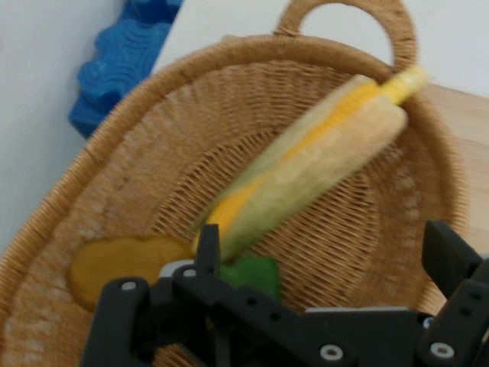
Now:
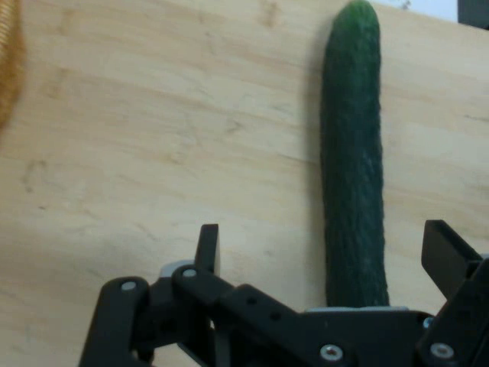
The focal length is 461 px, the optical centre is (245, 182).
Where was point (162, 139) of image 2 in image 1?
out of view
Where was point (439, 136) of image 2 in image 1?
out of view
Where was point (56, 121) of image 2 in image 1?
hidden
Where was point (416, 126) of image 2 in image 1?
out of view
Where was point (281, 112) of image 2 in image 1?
out of view
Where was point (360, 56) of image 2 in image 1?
out of view
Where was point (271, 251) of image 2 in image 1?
out of view
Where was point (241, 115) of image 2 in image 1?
out of view
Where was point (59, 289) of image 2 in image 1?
out of view
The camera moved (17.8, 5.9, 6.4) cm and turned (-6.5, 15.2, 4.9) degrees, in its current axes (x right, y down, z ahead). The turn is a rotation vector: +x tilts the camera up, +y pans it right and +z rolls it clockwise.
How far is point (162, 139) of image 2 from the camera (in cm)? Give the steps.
In image 1: out of view, so can't triangulate
Depth ≈ 30.8 cm
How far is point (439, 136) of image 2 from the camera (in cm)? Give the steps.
In image 1: out of view, so can't triangulate
Depth ≈ 32.4 cm
